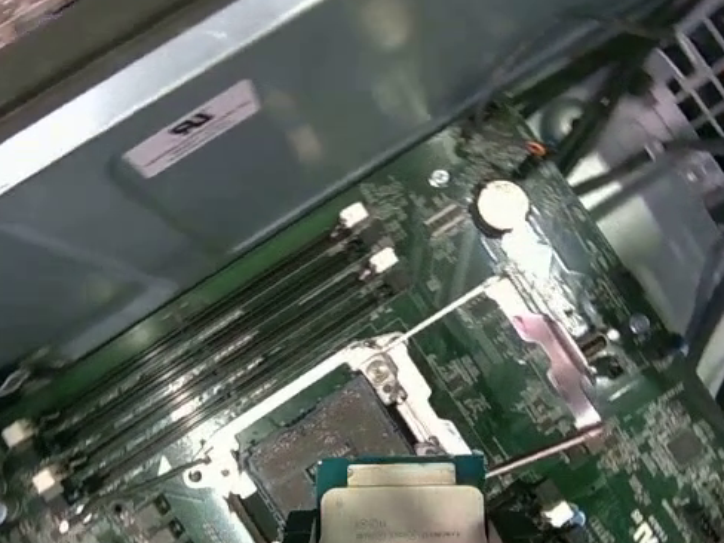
Q1. Quick one: depth of the cpu cover seen at 551,349? (in mm) Spell it out.
A1. two hundred thirty-one millimetres

Q2. Quick one: depth of point 512,514? (in mm) Spell it out.
A2. one hundred forty-three millimetres

Q3. Quick one: depth of point 355,328? (in mm) Spell it out.
A3. two hundred thirty-four millimetres

Q4. Quick one: depth of the thin locking lever seen at 557,447? (in mm) Spell it out.
A4. two hundred twenty-eight millimetres

Q5. Quick one: depth of point 551,88? (in mm) Spell it out.
A5. two hundred sixty-six millimetres

Q6. Quick one: depth of point 306,163? (in mm) Spell it out.
A6. one hundred ninety-three millimetres

Q7. Length of the straight line joining the thin locking lever seen at 557,447 and the cpu cover seen at 551,349? (in mm) Spell it out.
A7. thirty-nine millimetres

Q8. how far is it point 408,98 to point 551,88
(in mm) Spell it out.
A8. one hundred three millimetres

